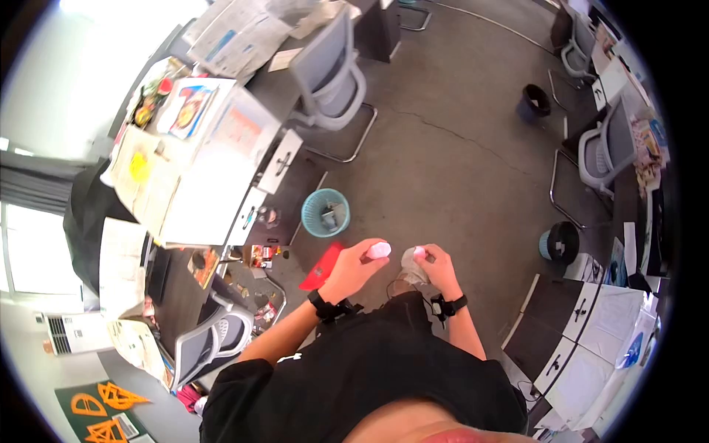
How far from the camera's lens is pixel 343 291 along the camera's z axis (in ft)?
1.359

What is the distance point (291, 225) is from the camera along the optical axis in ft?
4.515

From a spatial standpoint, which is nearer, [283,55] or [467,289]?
[283,55]

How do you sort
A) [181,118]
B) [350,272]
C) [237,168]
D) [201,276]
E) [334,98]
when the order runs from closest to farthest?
[350,272]
[181,118]
[237,168]
[201,276]
[334,98]

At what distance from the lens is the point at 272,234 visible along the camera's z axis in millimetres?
1226

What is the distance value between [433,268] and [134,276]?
1403 millimetres

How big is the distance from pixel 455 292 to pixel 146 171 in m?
1.081

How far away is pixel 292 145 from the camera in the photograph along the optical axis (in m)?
0.976

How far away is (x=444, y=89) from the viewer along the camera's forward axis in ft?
4.621

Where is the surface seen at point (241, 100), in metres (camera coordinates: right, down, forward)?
(-0.309, -0.410, 0.663)

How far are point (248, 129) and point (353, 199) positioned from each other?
0.980 metres

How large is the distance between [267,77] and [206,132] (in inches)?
22.98

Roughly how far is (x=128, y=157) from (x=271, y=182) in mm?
690

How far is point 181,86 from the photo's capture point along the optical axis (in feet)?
2.397

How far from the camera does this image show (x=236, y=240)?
103.0cm

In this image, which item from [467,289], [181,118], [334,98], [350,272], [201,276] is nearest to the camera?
[350,272]

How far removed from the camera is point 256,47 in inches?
36.41

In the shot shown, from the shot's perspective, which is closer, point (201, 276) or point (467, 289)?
point (201, 276)

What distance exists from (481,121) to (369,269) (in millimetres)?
1660

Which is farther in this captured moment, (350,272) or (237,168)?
(237,168)

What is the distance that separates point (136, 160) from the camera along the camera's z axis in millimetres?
649

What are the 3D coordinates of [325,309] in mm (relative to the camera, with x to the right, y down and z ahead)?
(-10, 169, 407)

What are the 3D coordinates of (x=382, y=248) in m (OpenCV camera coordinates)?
(0.100, 0.057, 0.430)
